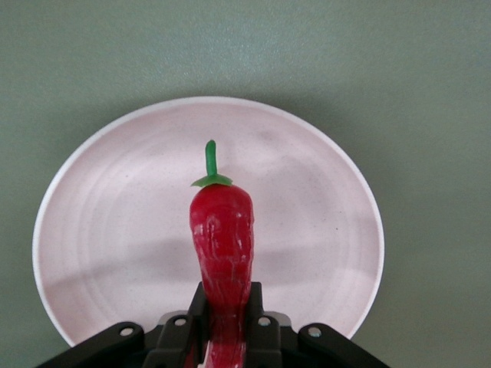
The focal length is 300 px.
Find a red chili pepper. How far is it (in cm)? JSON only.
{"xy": [223, 241], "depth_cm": 12.7}
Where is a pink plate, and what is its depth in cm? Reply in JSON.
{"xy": [116, 231], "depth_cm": 17.2}
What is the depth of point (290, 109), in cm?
17.0
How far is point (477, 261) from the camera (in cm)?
21.2
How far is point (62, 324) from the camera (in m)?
0.17
